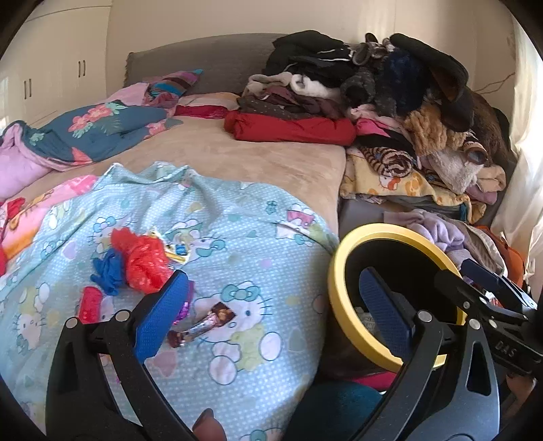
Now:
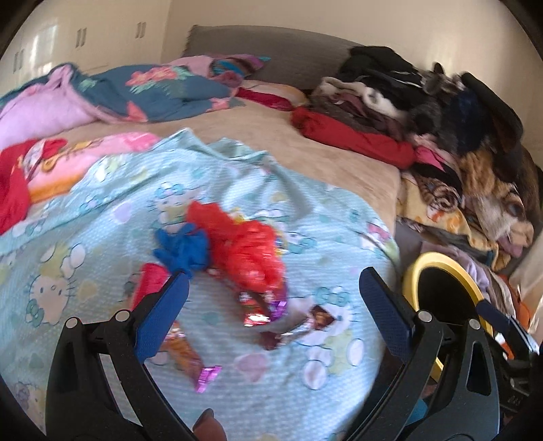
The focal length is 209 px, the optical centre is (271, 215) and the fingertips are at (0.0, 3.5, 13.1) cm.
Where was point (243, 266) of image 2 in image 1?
[136, 276]
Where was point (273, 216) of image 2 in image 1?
[188, 226]
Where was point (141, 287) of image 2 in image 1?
[81, 306]
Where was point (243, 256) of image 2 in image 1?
[135, 267]
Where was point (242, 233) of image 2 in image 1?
[134, 249]
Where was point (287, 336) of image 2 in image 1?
[188, 334]
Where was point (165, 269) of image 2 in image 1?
[99, 289]
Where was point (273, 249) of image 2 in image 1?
[156, 257]
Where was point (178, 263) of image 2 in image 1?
[106, 283]
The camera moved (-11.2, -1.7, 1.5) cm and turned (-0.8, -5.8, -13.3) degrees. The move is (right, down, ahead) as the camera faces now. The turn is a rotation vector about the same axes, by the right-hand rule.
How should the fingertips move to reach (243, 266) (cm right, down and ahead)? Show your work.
Match in image 1: (136, 276)
Lens distortion: too large to triangulate
Depth ≈ 18.3 cm
Right of the camera = (x − centre x) × depth ÷ focal length = (243 − 271) × 18.3 ÷ 209 = -2.5 cm
Down from the camera = (y − centre y) × depth ÷ focal length = (266 − 215) × 18.3 ÷ 209 = 4.5 cm
From the fingertips = (right, down, depth) − fingertips = (-2.5, 4.5, 18.3) − (0.0, 3.5, 13.1) = (-2.5, 1.0, 5.2) cm
Between the fingers? no
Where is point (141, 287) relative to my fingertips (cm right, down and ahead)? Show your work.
Match in image 1: (81, 306)
Lens distortion: too large to triangulate
Depth ≈ 17.6 cm
Right of the camera ≈ -13.4 cm
Down from the camera ≈ 7.4 cm
From the fingertips = (right, down, depth) − fingertips = (-13.4, 7.4, 17.6) − (0.0, 3.5, 13.1) = (-13.4, 3.9, 4.5) cm
Between the fingers? no
